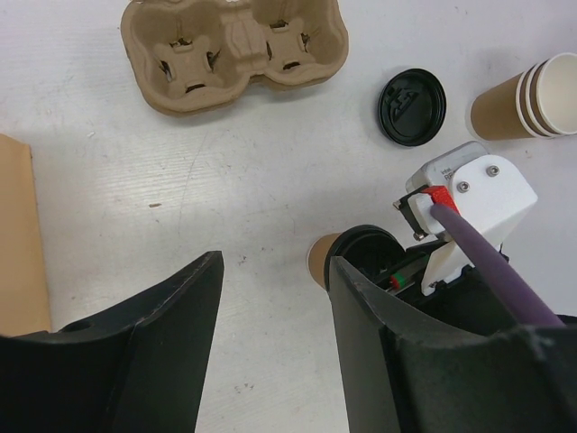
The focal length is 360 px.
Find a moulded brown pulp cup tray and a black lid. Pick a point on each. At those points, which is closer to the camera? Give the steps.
Moulded brown pulp cup tray: pixel (196, 51), depth ≈ 35.9 cm
Black lid: pixel (413, 99), depth ≈ 44.2 cm
Depths: 35.9 < 44.2
Answer: moulded brown pulp cup tray
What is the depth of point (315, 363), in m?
0.437
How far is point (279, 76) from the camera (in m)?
0.348
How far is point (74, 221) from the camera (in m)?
0.354
